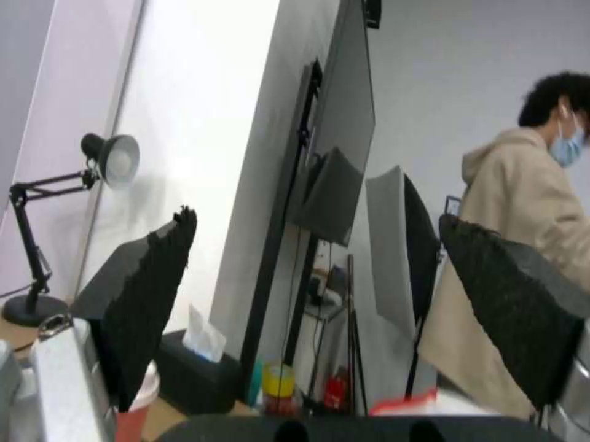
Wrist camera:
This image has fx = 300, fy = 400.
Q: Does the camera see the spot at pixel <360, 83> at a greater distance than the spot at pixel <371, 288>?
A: No.
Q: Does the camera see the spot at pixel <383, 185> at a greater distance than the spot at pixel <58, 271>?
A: Yes.
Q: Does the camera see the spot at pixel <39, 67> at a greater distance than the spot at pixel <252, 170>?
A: Yes.
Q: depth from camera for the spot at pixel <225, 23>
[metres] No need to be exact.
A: 0.95m.
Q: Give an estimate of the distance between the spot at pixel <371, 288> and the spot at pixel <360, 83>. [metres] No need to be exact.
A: 1.95m.
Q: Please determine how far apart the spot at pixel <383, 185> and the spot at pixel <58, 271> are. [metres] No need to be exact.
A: 1.51m.
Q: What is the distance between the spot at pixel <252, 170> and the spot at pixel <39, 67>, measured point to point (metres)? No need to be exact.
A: 0.94m.
